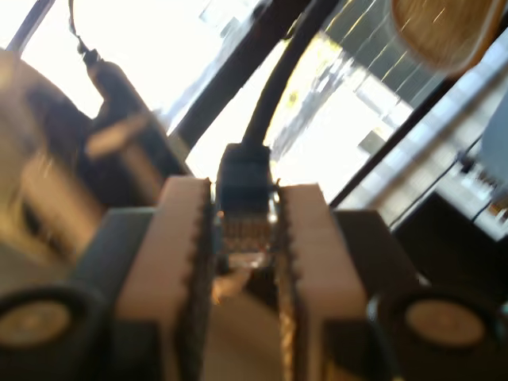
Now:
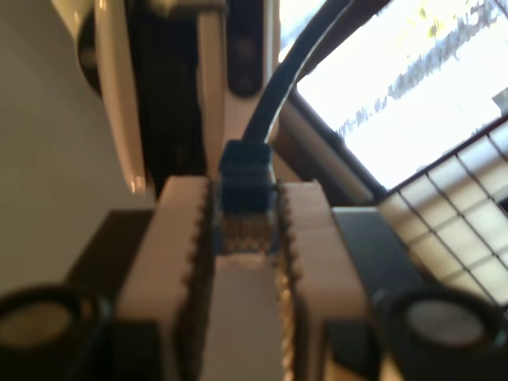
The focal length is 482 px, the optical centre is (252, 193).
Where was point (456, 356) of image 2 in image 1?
on the gripper
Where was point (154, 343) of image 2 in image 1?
on the gripper
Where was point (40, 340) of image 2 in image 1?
on the gripper
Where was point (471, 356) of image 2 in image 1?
on the gripper
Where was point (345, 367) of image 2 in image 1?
on the gripper
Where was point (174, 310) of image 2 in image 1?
on the gripper
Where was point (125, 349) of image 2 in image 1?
on the gripper
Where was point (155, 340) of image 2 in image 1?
on the gripper
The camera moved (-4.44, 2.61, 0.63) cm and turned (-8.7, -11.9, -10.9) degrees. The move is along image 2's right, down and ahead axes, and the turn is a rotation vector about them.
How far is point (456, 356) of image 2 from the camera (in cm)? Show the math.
Match in image 1: it moves with the camera, so can't triangulate
Depth ≈ 6.1 cm
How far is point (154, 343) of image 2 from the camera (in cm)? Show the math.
Match in image 1: it moves with the camera, so can't triangulate
Depth ≈ 6.9 cm
